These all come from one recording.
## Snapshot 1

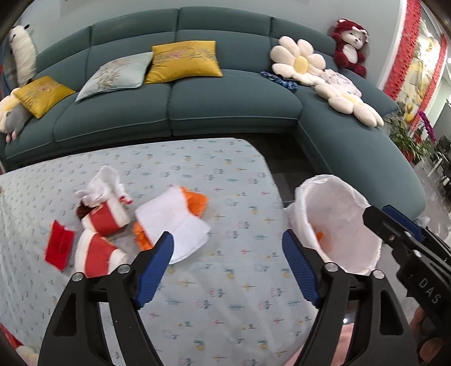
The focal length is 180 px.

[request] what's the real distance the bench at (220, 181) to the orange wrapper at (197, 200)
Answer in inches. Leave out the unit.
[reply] 3.2
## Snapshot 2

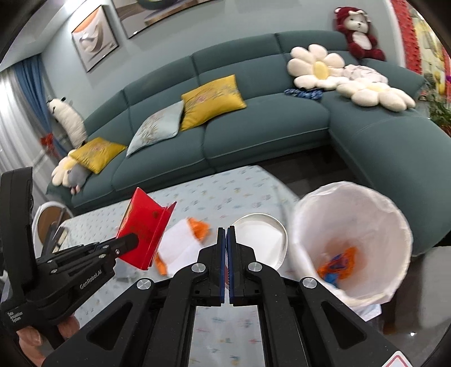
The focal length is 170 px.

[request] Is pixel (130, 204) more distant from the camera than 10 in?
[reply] no
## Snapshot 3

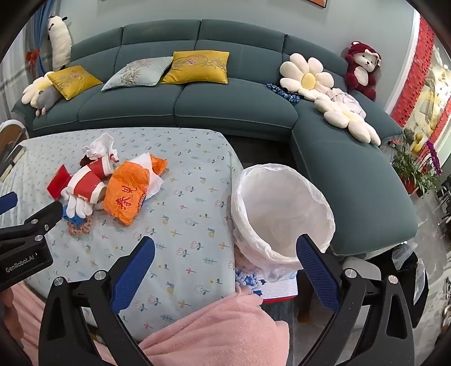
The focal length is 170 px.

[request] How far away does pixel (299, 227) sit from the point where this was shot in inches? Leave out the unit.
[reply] 19.2
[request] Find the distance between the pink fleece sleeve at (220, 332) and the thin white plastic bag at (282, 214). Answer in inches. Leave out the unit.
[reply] 16.4
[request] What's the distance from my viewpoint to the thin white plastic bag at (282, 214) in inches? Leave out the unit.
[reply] 21.0
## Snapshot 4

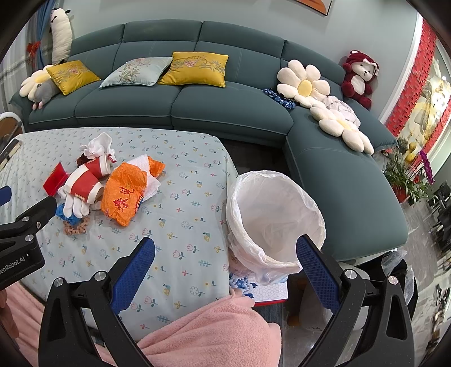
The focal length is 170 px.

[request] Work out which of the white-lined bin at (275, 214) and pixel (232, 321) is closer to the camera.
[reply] pixel (232, 321)
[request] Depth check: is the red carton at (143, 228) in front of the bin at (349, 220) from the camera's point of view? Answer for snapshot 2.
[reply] yes
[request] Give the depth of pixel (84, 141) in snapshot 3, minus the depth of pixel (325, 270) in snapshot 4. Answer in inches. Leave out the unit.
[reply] 15.3
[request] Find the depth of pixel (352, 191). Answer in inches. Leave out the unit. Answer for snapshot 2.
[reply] 12.0
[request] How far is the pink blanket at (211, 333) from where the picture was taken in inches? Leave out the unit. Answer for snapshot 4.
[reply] 7.3
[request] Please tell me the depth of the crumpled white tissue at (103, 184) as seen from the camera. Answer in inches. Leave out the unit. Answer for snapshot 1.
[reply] 10.8
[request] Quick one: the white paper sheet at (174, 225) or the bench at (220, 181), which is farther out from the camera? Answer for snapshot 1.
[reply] bench
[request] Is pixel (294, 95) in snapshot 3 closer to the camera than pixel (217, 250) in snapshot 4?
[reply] no
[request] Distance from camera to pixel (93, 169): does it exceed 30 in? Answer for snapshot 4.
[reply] no
